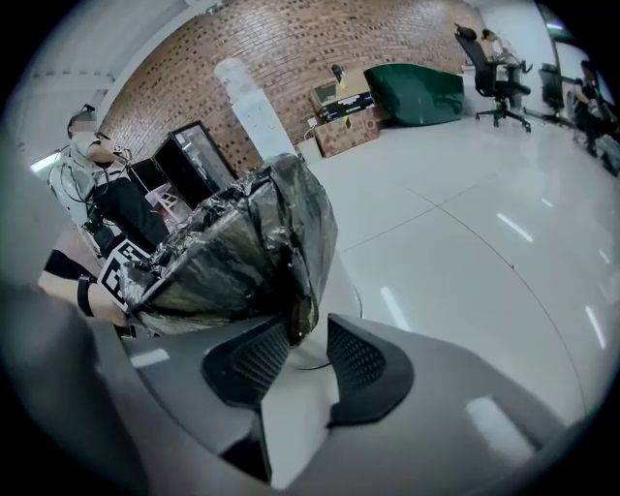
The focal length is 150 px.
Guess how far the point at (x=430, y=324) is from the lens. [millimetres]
205 millimetres
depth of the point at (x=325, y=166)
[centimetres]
113.8 centimetres
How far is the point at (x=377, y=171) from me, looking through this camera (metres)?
0.690 metres
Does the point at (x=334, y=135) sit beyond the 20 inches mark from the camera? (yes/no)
Yes
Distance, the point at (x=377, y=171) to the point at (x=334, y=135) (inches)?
32.1 inches
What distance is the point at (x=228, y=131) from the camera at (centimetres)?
127.8 centimetres
